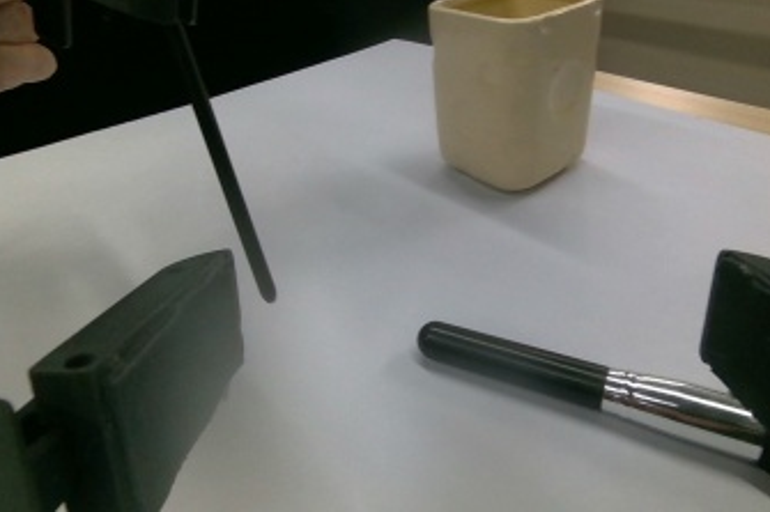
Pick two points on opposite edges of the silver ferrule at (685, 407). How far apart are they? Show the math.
Physical size ~ 1.4 cm
Edge pixels: (682, 422), (690, 384)
Apparent size = sqrt((690 - 682)**2 + (422 - 384)**2) = 39 px
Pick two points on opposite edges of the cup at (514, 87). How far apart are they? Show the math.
Physical size ~ 9.6 cm
Edge pixels: (435, 87), (591, 87)
Apparent size = 591 - 435 = 156 px
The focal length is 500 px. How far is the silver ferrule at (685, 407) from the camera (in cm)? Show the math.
Depth = focal length * physical size / apparent size = 500 * 1.4 / 39 = 17.9 cm
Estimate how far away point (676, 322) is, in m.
0.23
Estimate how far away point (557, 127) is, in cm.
30.3
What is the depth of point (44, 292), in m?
0.28
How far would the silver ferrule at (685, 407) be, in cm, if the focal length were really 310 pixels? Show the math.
Depth = focal length * physical size / apparent size = 310 * 1.4 / 39 = 11.1 cm
